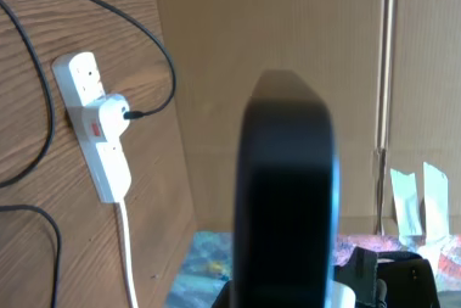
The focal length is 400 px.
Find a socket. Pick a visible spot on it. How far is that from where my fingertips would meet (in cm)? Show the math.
Where the fingertips would meet: at (248, 300), depth ≈ 9.5 cm
Socket: at (96, 110), depth ≈ 46.3 cm
Ahead = object depth − fingertip depth = 46.3 − 9.5 = 36.8 cm
Right of the fingertips ≈ -18.2 cm
Down from the fingertips ≈ -9.2 cm
Distance = √(ahead² + right² + down²) = √(36.8² + (-18.2)² + (-9.2)²) = 42.1 cm
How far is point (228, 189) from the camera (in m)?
0.92
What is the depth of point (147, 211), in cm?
69.9
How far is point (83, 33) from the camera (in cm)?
51.7
